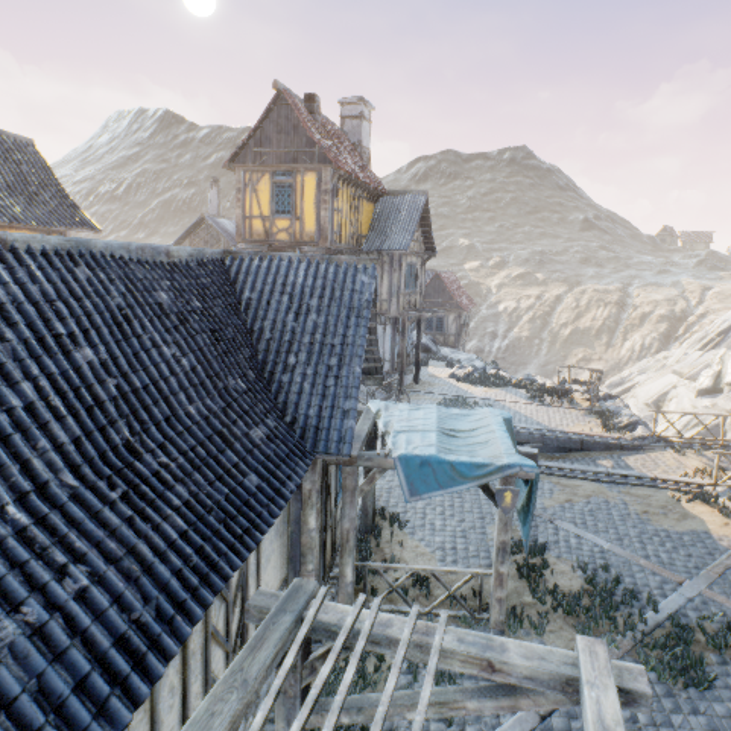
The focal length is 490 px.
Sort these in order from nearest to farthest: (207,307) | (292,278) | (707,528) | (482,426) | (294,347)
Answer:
(207,307) → (294,347) → (292,278) → (482,426) → (707,528)

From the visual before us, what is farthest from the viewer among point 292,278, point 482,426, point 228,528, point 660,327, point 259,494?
point 660,327

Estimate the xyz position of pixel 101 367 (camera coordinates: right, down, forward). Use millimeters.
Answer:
(-2698, -20, 5351)

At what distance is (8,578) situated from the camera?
3.35 meters

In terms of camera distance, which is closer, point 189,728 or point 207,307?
point 189,728

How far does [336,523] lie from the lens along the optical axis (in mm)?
10221

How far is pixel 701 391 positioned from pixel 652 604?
3867cm

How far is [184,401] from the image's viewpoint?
20.1 ft

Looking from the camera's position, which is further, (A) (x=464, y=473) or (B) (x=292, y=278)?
(B) (x=292, y=278)

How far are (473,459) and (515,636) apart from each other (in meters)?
3.21

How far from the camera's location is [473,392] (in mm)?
24909

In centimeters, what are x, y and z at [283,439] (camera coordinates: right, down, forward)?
(-115, 104, 735)

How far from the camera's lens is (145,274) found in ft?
22.8

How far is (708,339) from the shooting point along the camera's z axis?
4546 centimetres

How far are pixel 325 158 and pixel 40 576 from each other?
1764 centimetres

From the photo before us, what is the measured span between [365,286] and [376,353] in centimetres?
270

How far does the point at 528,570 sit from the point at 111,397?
28.3 ft

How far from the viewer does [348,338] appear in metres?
8.65

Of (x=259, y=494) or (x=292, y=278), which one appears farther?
(x=292, y=278)

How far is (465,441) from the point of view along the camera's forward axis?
31.2ft

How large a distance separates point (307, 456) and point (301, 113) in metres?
15.8

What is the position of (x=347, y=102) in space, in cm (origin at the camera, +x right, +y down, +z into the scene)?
(-90, -1368, 2424)

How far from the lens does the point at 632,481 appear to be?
14.8 metres
